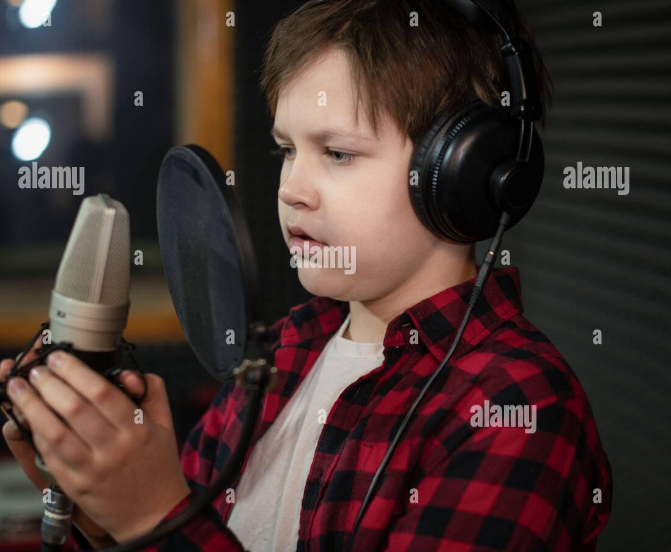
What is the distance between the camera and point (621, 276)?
1.84 meters

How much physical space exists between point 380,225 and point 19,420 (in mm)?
414

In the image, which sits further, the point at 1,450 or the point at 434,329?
the point at 1,450

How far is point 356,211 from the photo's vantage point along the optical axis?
85 centimetres

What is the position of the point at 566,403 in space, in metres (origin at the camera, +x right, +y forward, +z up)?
(0.23, 0.77, -0.13)

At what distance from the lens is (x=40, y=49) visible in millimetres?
2454

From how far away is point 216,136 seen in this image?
2487 mm

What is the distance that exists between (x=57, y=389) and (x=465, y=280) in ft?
1.66

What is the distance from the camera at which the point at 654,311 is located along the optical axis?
5.70 ft

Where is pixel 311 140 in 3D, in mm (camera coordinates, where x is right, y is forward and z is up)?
(-26, 853, 146)

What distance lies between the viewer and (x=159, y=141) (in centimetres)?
259

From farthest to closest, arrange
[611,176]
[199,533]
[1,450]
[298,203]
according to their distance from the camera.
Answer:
[1,450]
[611,176]
[298,203]
[199,533]

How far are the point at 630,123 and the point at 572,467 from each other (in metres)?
1.24

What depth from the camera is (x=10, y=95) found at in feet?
8.07

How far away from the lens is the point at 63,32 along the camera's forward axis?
2464mm

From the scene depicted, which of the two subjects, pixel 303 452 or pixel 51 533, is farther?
pixel 303 452

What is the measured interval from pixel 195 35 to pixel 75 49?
1.25 feet

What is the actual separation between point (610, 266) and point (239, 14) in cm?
135

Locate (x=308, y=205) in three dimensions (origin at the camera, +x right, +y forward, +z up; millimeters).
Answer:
(-29, 854, 76)

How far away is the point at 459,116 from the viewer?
2.72ft

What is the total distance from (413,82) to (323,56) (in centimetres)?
10

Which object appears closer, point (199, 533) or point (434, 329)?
point (199, 533)

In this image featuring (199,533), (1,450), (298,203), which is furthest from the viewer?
(1,450)
